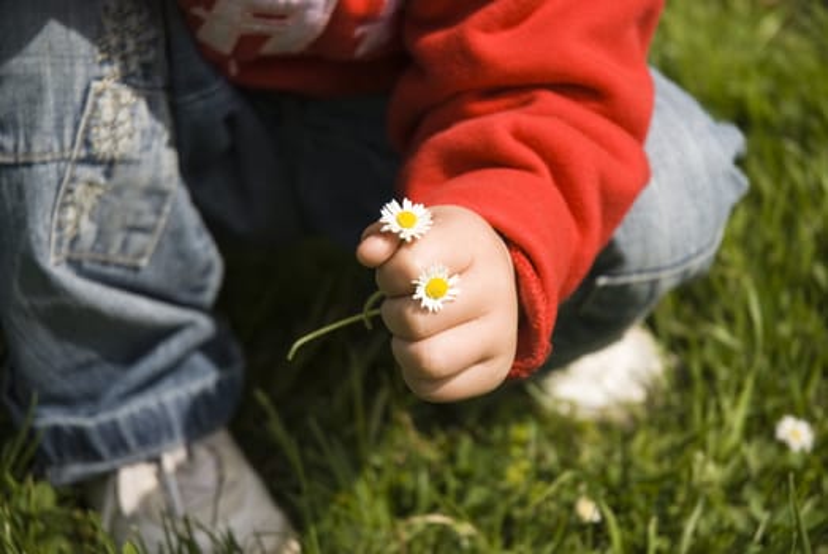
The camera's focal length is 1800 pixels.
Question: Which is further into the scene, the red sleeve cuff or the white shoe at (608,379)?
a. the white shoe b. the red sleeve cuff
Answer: a

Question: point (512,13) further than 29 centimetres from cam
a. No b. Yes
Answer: b

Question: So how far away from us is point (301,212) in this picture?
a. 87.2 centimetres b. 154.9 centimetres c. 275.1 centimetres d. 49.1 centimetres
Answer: a

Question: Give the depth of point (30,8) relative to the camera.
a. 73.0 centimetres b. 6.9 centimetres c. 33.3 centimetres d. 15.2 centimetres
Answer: a

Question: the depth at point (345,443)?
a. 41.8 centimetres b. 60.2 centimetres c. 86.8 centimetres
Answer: c

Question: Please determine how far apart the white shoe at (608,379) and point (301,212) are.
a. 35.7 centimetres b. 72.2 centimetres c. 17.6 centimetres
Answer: c

